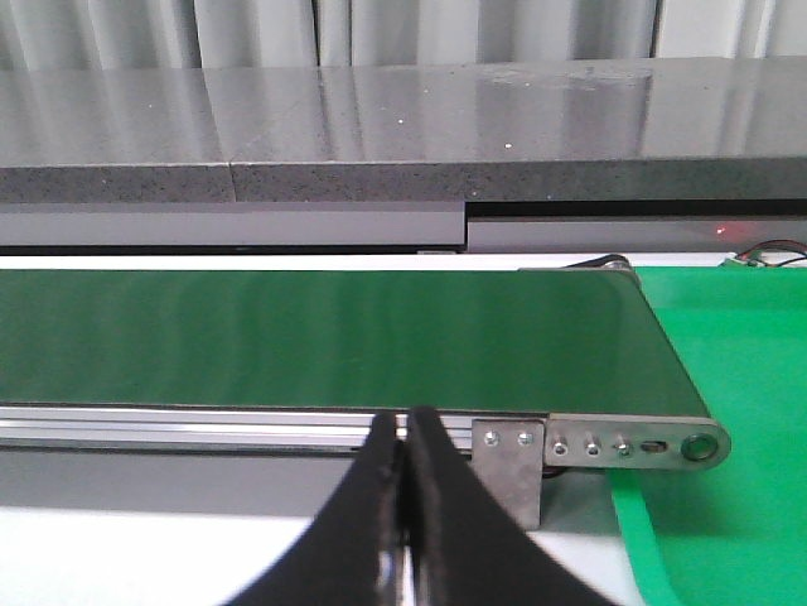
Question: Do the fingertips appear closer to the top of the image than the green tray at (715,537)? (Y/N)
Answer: Y

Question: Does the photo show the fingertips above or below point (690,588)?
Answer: above

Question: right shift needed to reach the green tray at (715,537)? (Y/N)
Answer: Y

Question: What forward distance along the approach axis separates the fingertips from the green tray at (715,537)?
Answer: roughly 15.2 centimeters

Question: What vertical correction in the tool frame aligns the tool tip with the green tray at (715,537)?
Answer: 15.4 centimeters down

